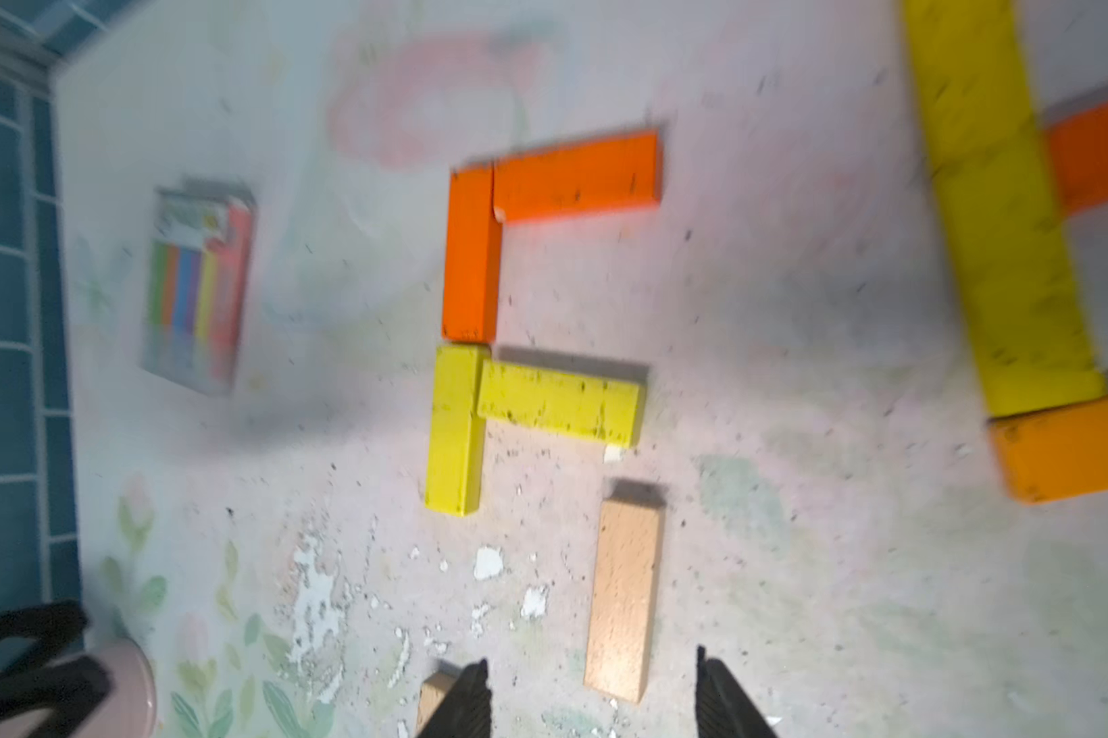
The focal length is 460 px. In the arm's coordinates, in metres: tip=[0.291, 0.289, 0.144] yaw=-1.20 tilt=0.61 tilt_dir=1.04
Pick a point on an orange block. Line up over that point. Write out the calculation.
Orange block: pixel (599, 175)
Where the gripper would land: (695, 531)
Offset right in the picture ≈ -0.044 m
Offset up in the picture ≈ 0.161 m
Picture right, in the arm's axes = (cos(yaw), sin(yaw)) = (cos(-1.20), sin(-1.20)) = (0.362, -0.932)
Picture up, in the arm's axes = (-sin(yaw), cos(yaw)) = (0.932, 0.362)
Move = offset right * picture right + offset up * picture up = -0.044 * (0.362, -0.932) + 0.161 * (0.932, 0.362) = (0.134, 0.099) m
Target = tip + move = (0.291, 0.289) + (0.134, 0.099) = (0.425, 0.388) m
Length of the move = sqrt(0.134^2 + 0.099^2) = 0.167 m
Lined up to begin with (within 0.02 m)? 0.167 >= 0.02, so no
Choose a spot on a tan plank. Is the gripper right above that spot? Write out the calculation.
Tan plank: pixel (631, 524)
Where the gripper would land: (695, 531)
Offset right in the picture ≈ -0.028 m
Offset up in the picture ≈ 0.002 m
Picture right, in the arm's axes = (cos(yaw), sin(yaw)) = (cos(-1.20), sin(-1.20)) = (0.362, -0.932)
Picture up, in the arm's axes = (-sin(yaw), cos(yaw)) = (0.932, 0.362)
Move = offset right * picture right + offset up * picture up = -0.028 * (0.362, -0.932) + 0.002 * (0.932, 0.362) = (-0.008, 0.027) m
Target = tip + move = (0.291, 0.289) + (-0.008, 0.027) = (0.283, 0.316) m
Length of the move = sqrt((-0.008)^2 + 0.027^2) = 0.028 m
Lined up (within 0.02 m)? 0.028 >= 0.02, so no
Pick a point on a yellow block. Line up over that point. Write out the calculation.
Yellow block: pixel (582, 406)
Where the gripper would land: (695, 531)
Offset right in the picture ≈ -0.052 m
Offset up in the picture ≈ 0.056 m
Picture right, in the arm's axes = (cos(yaw), sin(yaw)) = (cos(-1.20), sin(-1.20)) = (0.362, -0.932)
Picture up, in the arm's axes = (-sin(yaw), cos(yaw)) = (0.932, 0.362)
Move = offset right * picture right + offset up * picture up = -0.052 * (0.362, -0.932) + 0.056 * (0.932, 0.362) = (0.033, 0.069) m
Target = tip + move = (0.291, 0.289) + (0.033, 0.069) = (0.324, 0.358) m
Length of the move = sqrt(0.033^2 + 0.069^2) = 0.076 m
Lined up to begin with (within 0.02 m)? 0.076 >= 0.02, so no
